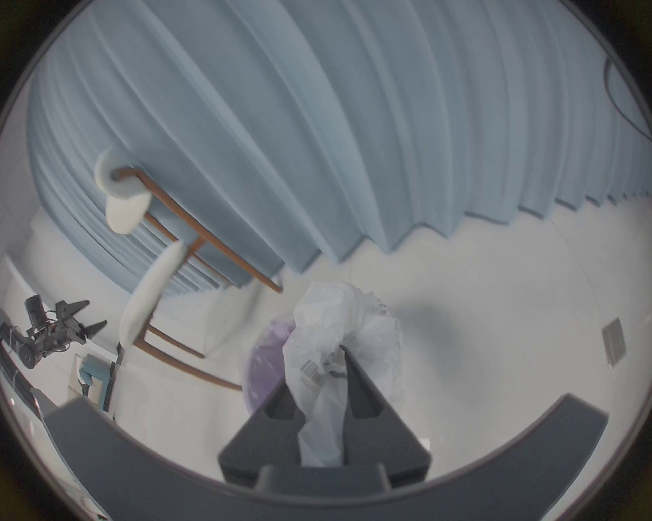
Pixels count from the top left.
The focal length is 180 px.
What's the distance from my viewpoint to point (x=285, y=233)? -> 60.9 cm
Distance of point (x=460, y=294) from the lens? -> 40.3 cm
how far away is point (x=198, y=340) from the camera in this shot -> 83.8 cm
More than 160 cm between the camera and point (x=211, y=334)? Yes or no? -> No
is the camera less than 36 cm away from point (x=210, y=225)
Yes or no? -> No
